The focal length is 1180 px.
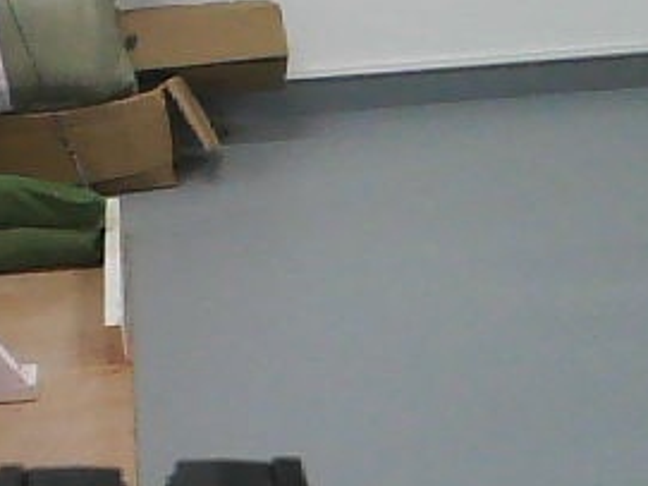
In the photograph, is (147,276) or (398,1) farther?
(398,1)

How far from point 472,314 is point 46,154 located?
1154mm

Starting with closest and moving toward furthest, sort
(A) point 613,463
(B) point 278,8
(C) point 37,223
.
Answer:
(A) point 613,463, (C) point 37,223, (B) point 278,8

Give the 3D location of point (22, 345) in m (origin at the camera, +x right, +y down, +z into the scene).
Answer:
(-0.556, 0.192, 2.143)

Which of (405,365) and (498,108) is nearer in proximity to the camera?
(405,365)

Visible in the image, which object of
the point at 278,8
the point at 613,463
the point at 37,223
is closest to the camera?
the point at 613,463

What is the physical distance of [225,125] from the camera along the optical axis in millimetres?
3427

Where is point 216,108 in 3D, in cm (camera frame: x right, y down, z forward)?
(-31.5, -39.7, 348.6)

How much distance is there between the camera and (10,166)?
284.0 centimetres

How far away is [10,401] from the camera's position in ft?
6.399

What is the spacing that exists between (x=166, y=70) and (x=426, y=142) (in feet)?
2.380

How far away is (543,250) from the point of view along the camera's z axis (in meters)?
2.568

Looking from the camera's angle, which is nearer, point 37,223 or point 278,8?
point 37,223

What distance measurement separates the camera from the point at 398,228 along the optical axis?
106.03 inches

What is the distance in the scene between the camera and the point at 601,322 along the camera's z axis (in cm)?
226.4

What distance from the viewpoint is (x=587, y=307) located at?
2318mm

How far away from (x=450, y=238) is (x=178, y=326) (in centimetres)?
69.0

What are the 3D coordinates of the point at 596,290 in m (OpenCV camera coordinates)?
(0.516, 0.093, 2.388)

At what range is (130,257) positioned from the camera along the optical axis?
2.551 meters

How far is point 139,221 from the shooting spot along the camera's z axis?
274.9cm

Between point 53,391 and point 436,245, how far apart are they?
3.152ft

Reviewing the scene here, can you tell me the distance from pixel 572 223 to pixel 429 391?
2.692 ft

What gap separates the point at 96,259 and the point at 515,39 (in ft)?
5.376
